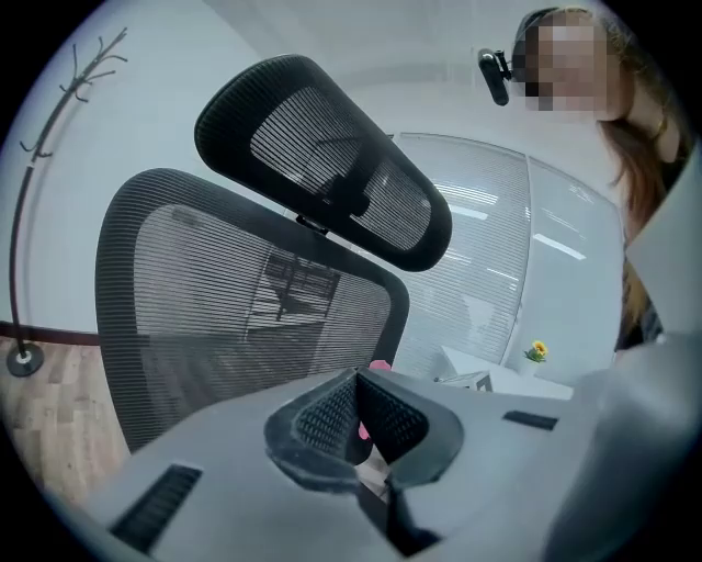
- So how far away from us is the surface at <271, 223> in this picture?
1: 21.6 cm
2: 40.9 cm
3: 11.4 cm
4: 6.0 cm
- 1
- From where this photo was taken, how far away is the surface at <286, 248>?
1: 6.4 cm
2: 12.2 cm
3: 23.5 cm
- 3
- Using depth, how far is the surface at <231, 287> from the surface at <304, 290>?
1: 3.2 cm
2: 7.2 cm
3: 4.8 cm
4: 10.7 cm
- 4
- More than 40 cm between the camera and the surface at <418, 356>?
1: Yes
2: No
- 1
